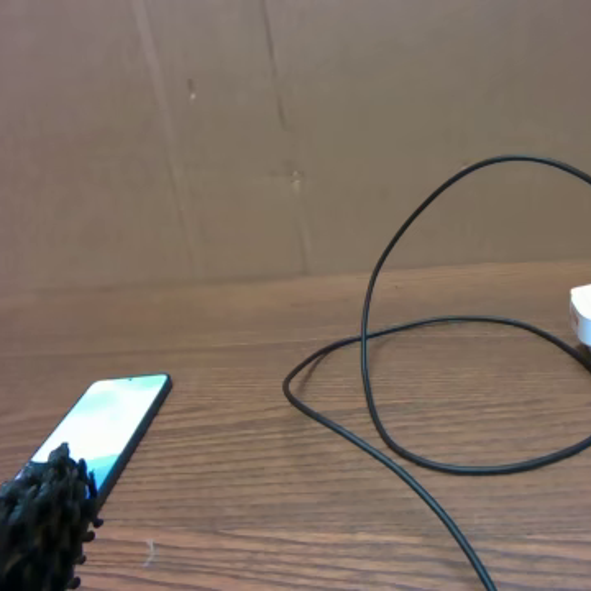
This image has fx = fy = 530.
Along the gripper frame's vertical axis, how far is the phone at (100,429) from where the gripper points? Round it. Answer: Down by 20 cm.
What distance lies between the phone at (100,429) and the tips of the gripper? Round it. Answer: 38 cm.
